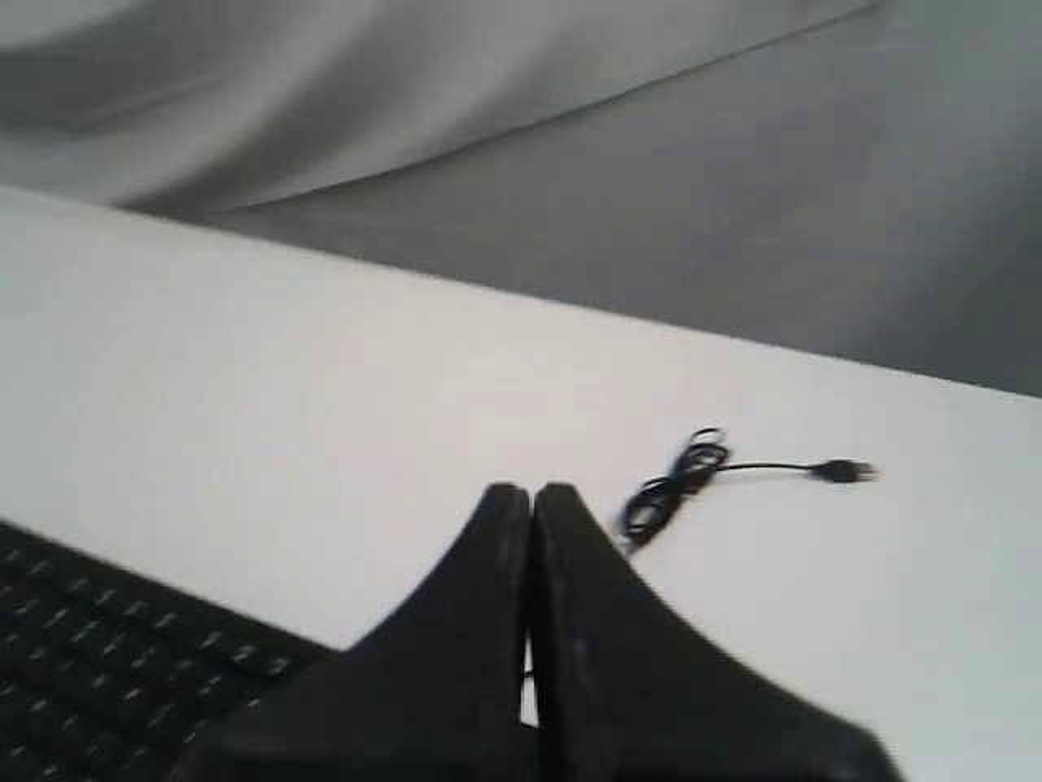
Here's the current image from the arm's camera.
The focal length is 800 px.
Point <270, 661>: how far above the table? About 24 mm.
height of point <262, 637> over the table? About 24 mm.
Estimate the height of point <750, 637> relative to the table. About 0 mm.
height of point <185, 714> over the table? About 23 mm.
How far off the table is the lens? About 331 mm.
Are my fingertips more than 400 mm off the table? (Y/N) N.
